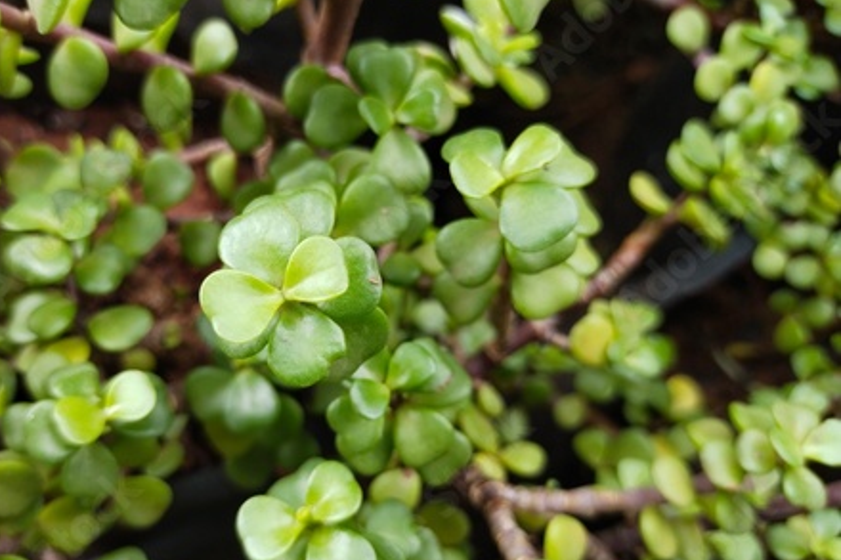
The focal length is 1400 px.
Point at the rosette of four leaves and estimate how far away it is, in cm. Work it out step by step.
Position in the image: (295, 289)
Endpoints: (253, 203), (329, 371)
Size in the image = sqrt((329 - 253)**2 + (371 - 203)**2) = 184 px
Real size ~ 2.7 cm
Depth = focal length * real size / size in the image = 1400 * 2.7 / 184 = 20.5 cm
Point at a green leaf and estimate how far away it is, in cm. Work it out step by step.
Position in the image: (239, 304)
Endpoints: (201, 287), (272, 320)
Size in the image = sqrt((272 - 201)**2 + (320 - 287)**2) = 78 px
Real size ~ 1.1 cm
Depth = focal length * real size / size in the image = 1400 * 1.1 / 78 = 19.7 cm
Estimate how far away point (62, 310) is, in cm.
25.7
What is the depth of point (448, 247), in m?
0.24
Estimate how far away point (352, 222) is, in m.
0.23
